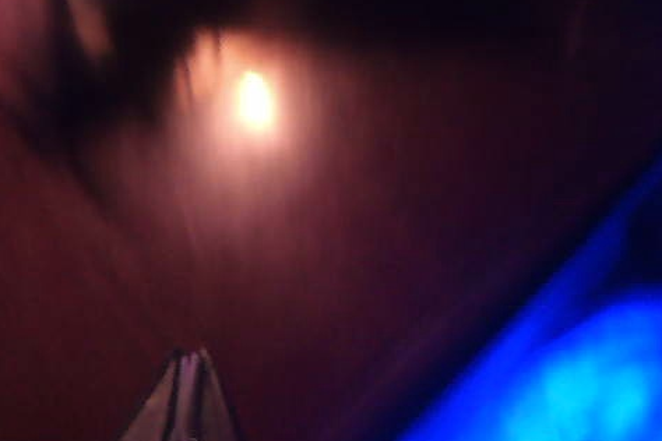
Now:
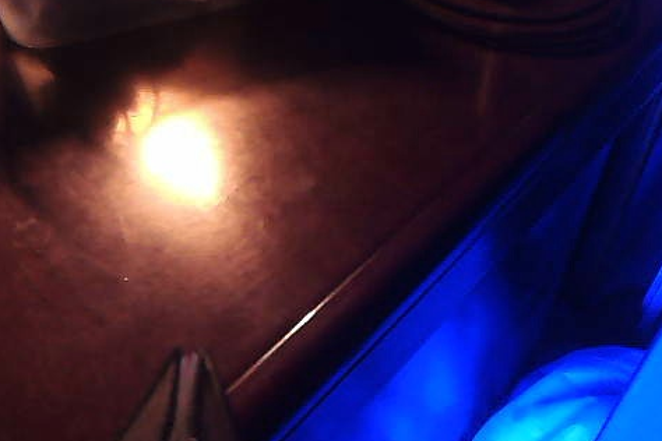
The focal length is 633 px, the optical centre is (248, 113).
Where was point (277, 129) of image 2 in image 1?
[358, 111]
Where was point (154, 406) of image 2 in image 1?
on the gripper
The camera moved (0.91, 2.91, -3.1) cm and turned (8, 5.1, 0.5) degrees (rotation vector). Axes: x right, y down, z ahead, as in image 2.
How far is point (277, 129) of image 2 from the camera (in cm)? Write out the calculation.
Match in image 1: (358, 111)
Lens distortion: small
With the camera's turn undone = (358, 111) rotated by (-8, -5.1, -0.5) degrees = (302, 199)
Disparity in y = 199 - 129 = 70 px
Pixels from centre = 199 - 113 = 86 px
Depth = (focal length * move down - pixels from centre * move ahead) / disparity = (633 * 2.91 - 86 * (-3.1)) / 70 = (1842.03 - (-266.6)) / 70 = 2108.63 / 70 = 30.1 cm
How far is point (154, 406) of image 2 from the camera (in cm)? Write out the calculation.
Match in image 1: it moves with the camera, so can't triangulate
Depth by eye: about 8.1 cm
